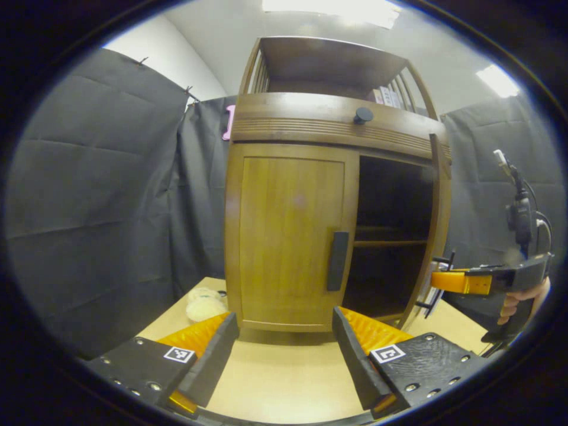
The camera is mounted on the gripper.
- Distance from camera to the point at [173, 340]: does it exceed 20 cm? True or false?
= false
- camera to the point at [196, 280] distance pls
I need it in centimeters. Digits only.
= 92.6
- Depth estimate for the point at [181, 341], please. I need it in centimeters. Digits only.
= 7.5
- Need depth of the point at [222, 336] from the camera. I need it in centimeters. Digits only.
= 9.7
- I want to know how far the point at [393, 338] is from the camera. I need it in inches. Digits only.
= 2.9
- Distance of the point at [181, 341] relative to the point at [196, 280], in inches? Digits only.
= 40.0
